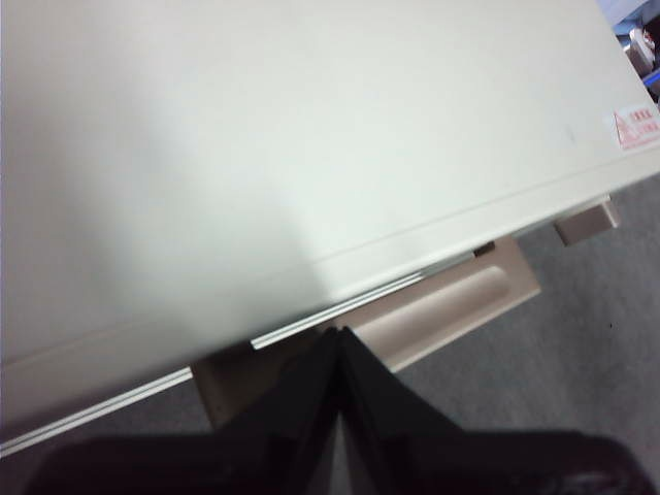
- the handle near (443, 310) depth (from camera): 16.1 centimetres
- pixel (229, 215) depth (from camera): 11.9 centimetres
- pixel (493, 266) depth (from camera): 17.7 centimetres
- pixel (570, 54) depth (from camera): 18.6 centimetres
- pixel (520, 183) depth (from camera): 15.6 centimetres
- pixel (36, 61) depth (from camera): 11.0 centimetres
